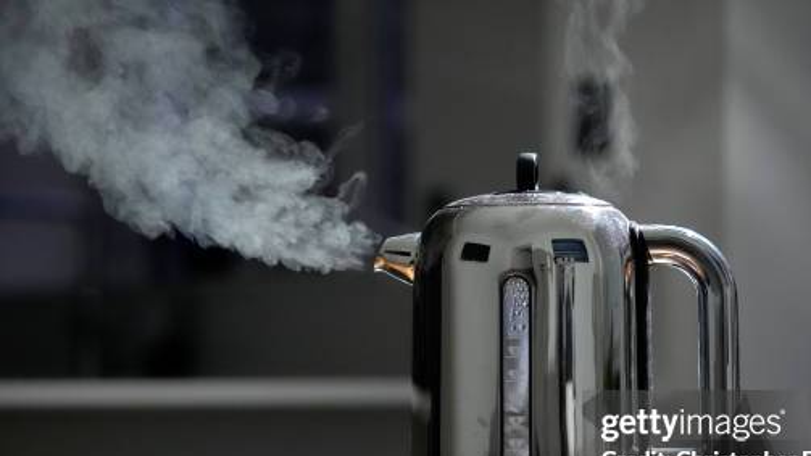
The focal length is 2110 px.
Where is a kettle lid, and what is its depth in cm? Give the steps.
Position in the image: (529, 190)
Opposite edges: (449, 205), (608, 203)
Span in pixels = sqrt((608 - 449)^2 + (205 - 203)^2) = 159 px
True span: about 11.1 cm
Depth = focal length * true span / span in pixels = 2110 * 11.1 / 159 = 147.3 cm
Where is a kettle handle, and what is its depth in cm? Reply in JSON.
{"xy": [710, 321], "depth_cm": 147.9}
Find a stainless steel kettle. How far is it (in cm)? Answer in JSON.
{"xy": [542, 347], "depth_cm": 139.0}
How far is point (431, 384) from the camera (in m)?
1.412
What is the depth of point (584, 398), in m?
1.392
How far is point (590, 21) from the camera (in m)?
1.834
